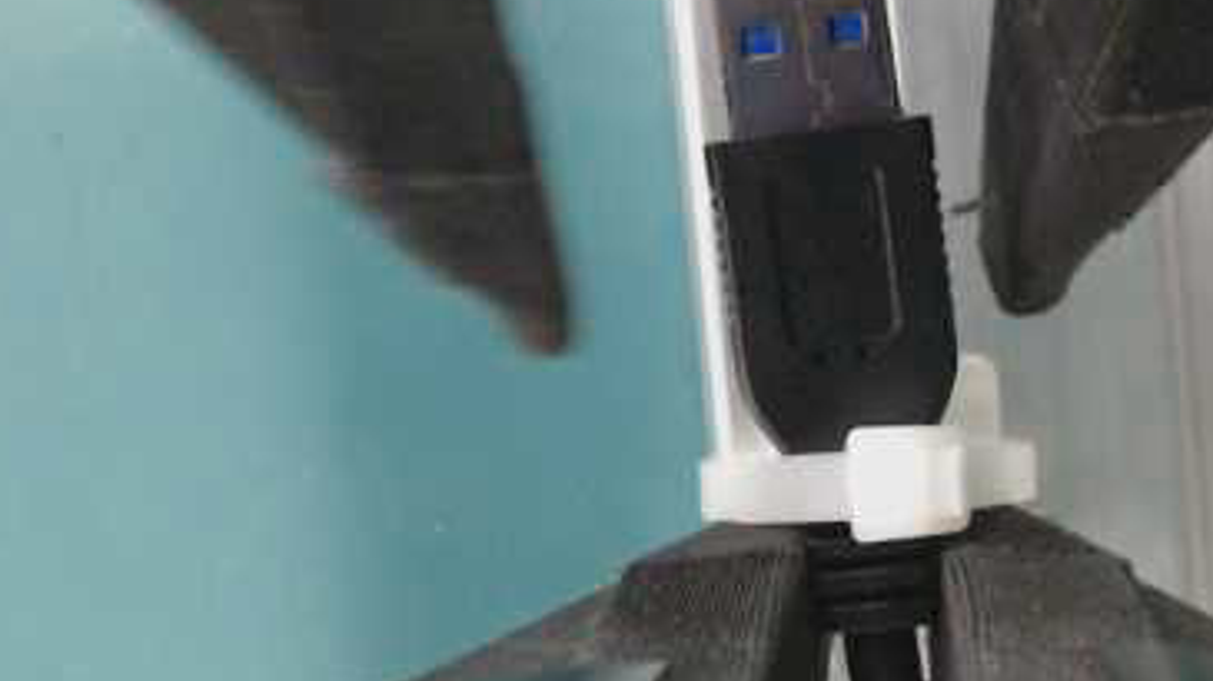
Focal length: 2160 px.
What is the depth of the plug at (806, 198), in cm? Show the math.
True span ≈ 1.5 cm
Edge pixels: (720, 209), (934, 183)
Apparent span = √((934 − 720)² + (209 − 183)²) = 216 px
Distance = focal length × true span ÷ apparent span = 2160 × 1.5 ÷ 216 = 15.0 cm
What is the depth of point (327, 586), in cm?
21.4
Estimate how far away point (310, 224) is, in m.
0.213
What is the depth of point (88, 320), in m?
0.211
